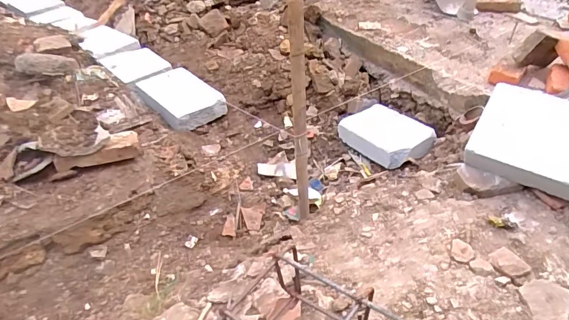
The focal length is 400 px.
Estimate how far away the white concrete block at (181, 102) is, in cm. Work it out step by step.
Endpoints: (135, 84), (227, 111)
Actual span ≈ 35.9 cm
Apparent span = √((227 − 135)² + (111 − 84)²) = 96 px
Distance = focal length × actual span / apparent span = 400 × 35.9 / 96 = 149.6 cm
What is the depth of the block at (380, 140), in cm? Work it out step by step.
Endpoints: (344, 117), (424, 155)
Actual span ≈ 30.3 cm
Apparent span = √((424 − 344)² + (155 − 117)²) = 89 px
Distance = focal length × actual span / apparent span = 400 × 30.3 / 89 = 136.2 cm
